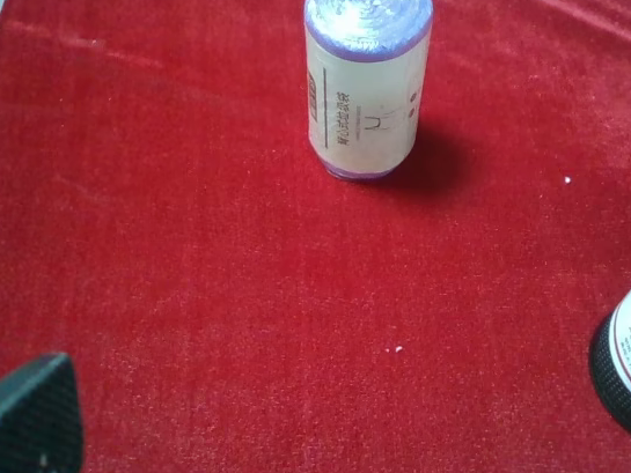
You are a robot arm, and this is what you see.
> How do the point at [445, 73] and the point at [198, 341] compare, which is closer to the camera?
The point at [198, 341].
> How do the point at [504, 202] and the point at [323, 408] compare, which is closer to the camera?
The point at [323, 408].
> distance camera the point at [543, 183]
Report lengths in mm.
About 433 millimeters.
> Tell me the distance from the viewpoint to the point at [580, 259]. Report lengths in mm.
About 407 millimeters.
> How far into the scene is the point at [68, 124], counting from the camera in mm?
About 459 millimeters.
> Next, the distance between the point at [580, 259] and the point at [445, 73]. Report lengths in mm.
About 159 millimeters.
